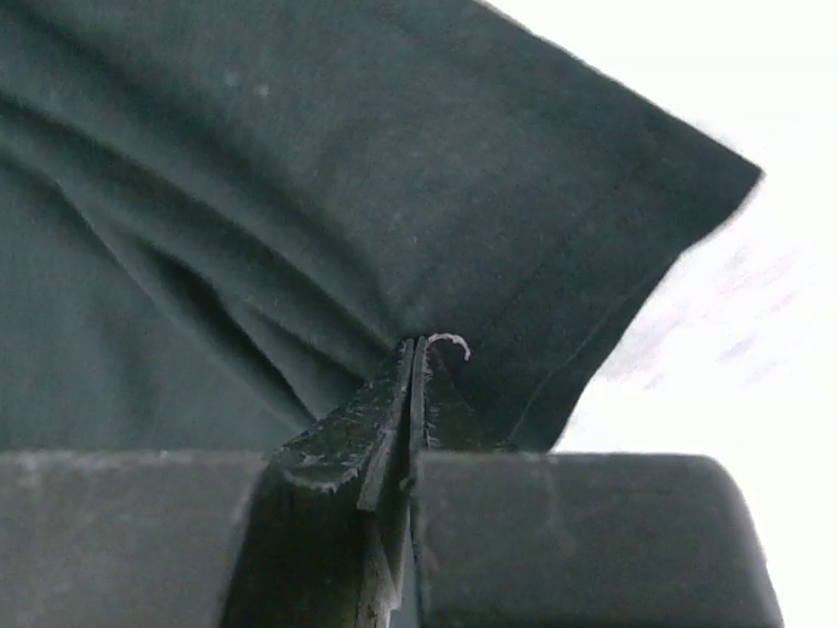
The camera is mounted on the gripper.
* **the black cloth at [261, 164] L-R distance from jaws:** 1.5 in to the left.
